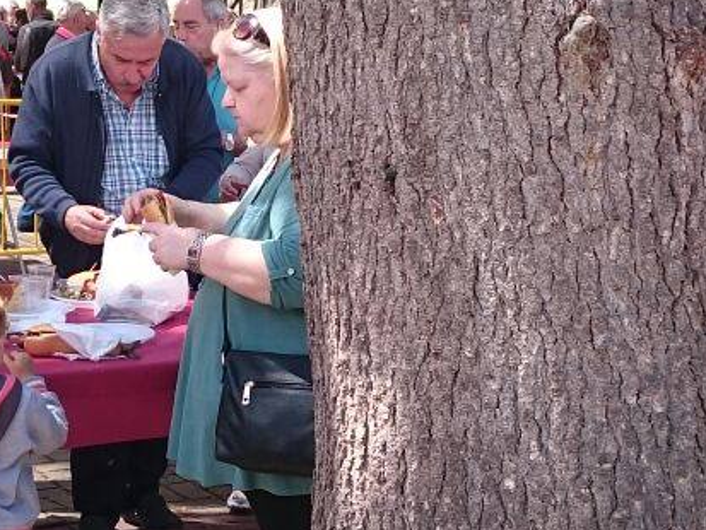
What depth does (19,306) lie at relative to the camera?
443 centimetres

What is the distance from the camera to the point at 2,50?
1872cm

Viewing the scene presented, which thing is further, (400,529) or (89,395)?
(89,395)

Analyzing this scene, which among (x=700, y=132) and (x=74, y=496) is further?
(x=74, y=496)

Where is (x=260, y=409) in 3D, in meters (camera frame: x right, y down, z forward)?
(-0.20, 0.30, 3.45)

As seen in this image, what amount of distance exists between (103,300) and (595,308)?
264 centimetres

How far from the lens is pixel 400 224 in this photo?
203cm

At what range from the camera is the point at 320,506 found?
2.30 m

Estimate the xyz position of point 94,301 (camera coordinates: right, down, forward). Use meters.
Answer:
(-0.75, 0.11, 4.71)

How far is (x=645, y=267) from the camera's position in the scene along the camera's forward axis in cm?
197

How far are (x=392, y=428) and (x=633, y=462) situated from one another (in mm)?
304

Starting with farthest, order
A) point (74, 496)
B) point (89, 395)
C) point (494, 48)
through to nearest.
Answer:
1. point (74, 496)
2. point (89, 395)
3. point (494, 48)

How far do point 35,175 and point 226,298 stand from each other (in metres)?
1.98

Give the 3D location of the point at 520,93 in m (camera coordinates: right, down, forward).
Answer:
(0.19, -0.20, 1.94)

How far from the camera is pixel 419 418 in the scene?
207cm

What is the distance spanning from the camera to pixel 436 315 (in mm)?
2024

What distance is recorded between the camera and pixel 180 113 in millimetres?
5621

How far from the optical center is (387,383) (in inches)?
82.6

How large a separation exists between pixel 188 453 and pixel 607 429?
73.0 inches

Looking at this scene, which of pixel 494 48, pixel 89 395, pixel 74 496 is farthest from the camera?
pixel 74 496

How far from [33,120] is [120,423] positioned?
5.73 feet

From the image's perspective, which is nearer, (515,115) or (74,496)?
(515,115)

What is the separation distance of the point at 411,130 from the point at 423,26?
128 millimetres
